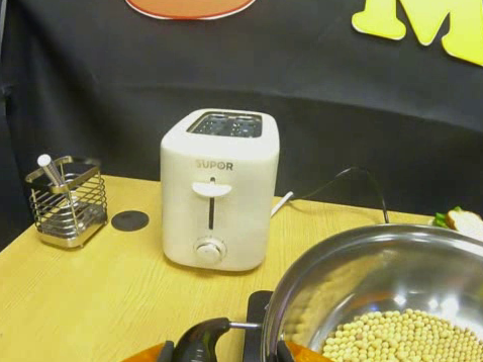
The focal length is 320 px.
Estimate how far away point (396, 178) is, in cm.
62.8
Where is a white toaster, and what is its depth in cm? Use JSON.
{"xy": [221, 145], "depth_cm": 30.7}
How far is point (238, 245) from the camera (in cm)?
35.0
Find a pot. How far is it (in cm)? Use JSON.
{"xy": [383, 266], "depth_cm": 23.4}
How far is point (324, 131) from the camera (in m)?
0.598
